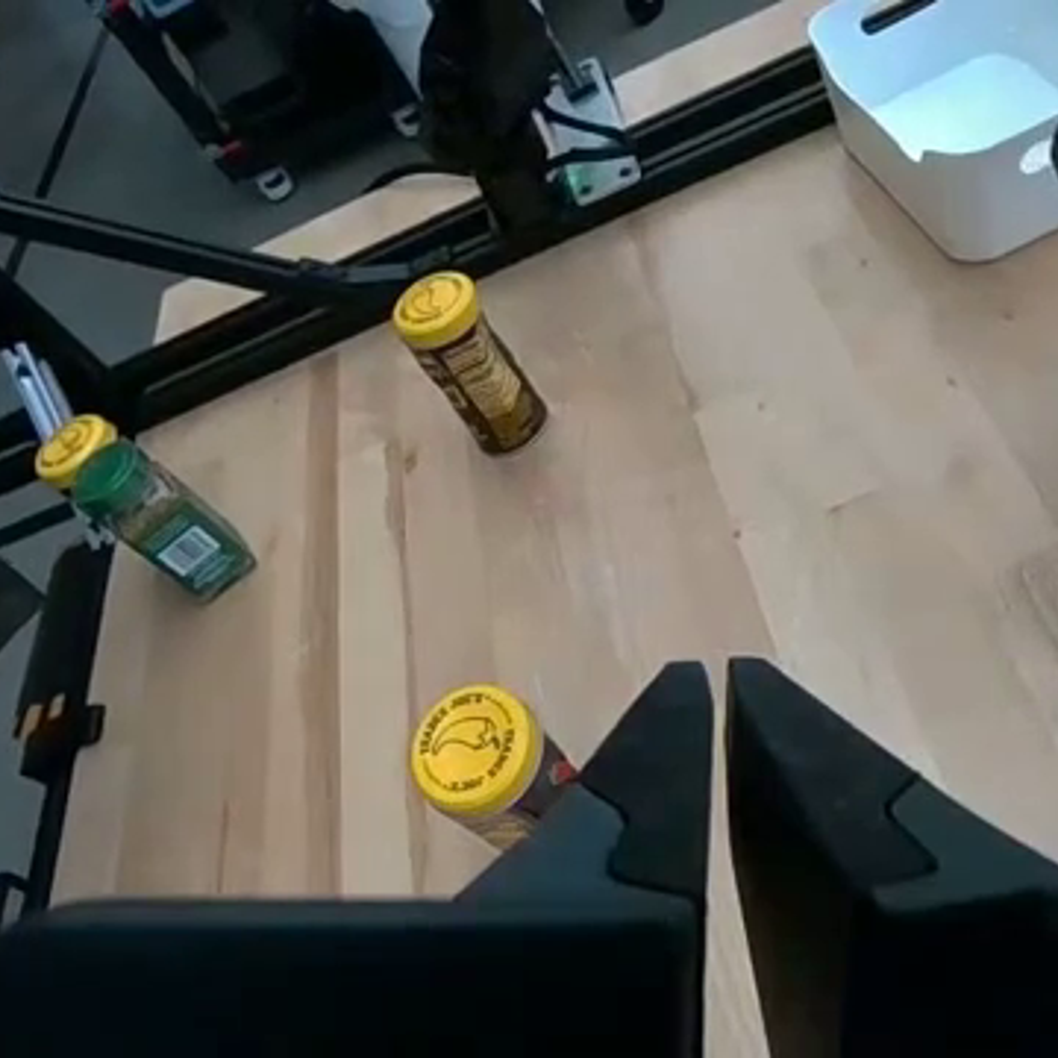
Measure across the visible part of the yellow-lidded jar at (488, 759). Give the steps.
Actual size ≈ 4.6 cm
Edge pixels: (447, 813), (527, 711)
Apparent size = √((527 - 447)² + (813 - 711)²) = 130 px
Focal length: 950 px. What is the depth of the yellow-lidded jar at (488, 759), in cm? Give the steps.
Distance = focal length × actual size / apparent size = 950 × 4.6 / 130 = 33.6 cm
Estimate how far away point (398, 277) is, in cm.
69.0
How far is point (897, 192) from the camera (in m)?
0.57
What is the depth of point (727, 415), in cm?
54.2
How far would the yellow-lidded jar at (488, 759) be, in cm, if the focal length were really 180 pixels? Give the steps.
Distance = focal length × actual size / apparent size = 180 × 4.6 / 130 = 6.4 cm
